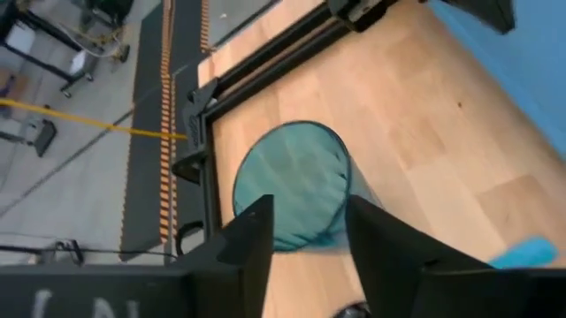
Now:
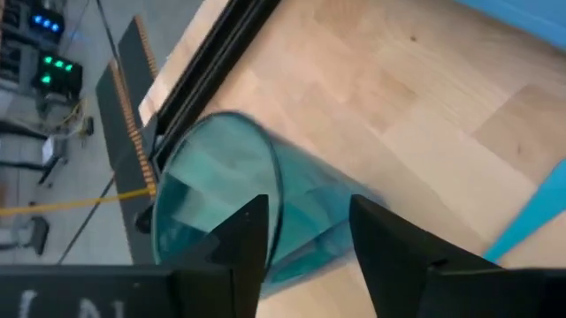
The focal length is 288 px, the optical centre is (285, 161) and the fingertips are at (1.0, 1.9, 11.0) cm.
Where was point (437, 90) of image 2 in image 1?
[463, 152]
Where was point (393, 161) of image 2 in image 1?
[409, 192]
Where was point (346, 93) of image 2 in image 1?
[390, 126]
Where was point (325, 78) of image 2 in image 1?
[376, 107]
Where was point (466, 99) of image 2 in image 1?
[481, 167]
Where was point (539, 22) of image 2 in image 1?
[555, 132]
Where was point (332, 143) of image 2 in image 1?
[366, 160]
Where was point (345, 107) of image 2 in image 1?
[386, 137]
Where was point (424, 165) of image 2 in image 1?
[431, 205]
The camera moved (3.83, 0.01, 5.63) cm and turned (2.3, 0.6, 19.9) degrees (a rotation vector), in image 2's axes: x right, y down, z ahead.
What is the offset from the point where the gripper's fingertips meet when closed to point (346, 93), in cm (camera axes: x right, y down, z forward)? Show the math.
In image 1: (390, 126)
Lens distortion: small
Corrected for the turn = (390, 126) rotated by (-2.3, -0.6, -19.9) degrees = (370, 105)
Shift in x = 370 - 346 = 24 px
Pixels from centre = 370 - 285 = 85 px
Depth = (focal length * move right - pixels from centre * move ahead) / shift = (288 * 3.83 - 85 * 5.63) / 24 = (1103.04 - 478.55) / 24 = 624.49 / 24 = 26.0 cm
Right of the camera = (x - centre x) * depth / focal length = (346 - 285) * 26.0 / 288 = 5.5 cm
Down from the camera = (y - centre y) * depth / focal length = (93 - 161) * 26.0 / 288 = -6.1 cm
From the fingertips = (right, down, depth) - fingertips = (5.5, -6.1, 26.0) - (1.0, 1.9, 11.0) = (4.5, -8.0, 15.0) cm
Would closing now pinch that exact spot? no
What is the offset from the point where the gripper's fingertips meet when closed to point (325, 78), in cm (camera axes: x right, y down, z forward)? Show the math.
In image 1: (376, 107)
Lens distortion: small
Corrected for the turn = (376, 107) rotated by (-2.3, -0.6, -19.9) degrees = (350, 92)
Shift in x = 350 - 325 = 25 px
Pixels from centre = 350 - 285 = 65 px
Depth = (focal length * move right - pixels from centre * move ahead) / shift = (288 * 3.83 - 65 * 5.63) / 25 = (1103.04 - 365.95) / 25 = 737.09 / 25 = 29.5 cm
Right of the camera ~ 4.2 cm
Down from the camera ~ -8.6 cm
From the fingertips = (right, down, depth) - fingertips = (4.2, -8.6, 29.5) - (1.0, 1.9, 11.0) = (3.2, -10.5, 18.5) cm
Would closing now pinch that exact spot? no
